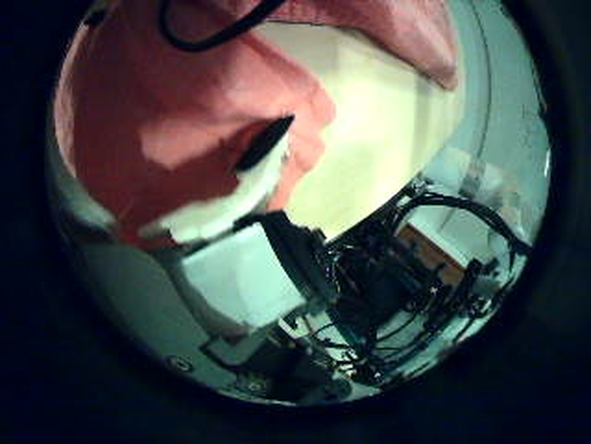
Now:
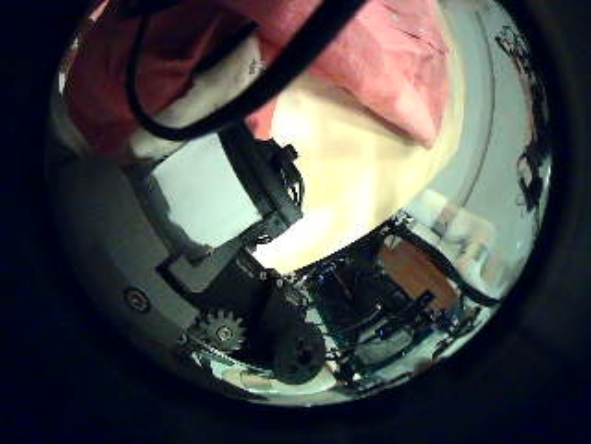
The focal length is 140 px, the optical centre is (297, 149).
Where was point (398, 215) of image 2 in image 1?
[417, 181]
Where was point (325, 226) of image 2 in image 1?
[361, 143]
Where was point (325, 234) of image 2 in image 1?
[359, 164]
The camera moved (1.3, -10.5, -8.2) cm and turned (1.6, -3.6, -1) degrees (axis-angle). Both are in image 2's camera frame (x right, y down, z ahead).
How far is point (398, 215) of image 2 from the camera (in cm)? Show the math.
Match in image 1: (417, 181)
Lens distortion: too large to triangulate
Depth ≈ 33.5 cm
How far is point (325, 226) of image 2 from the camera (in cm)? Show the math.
Match in image 1: (361, 143)
Lens distortion: too large to triangulate
Depth ≈ 17.4 cm
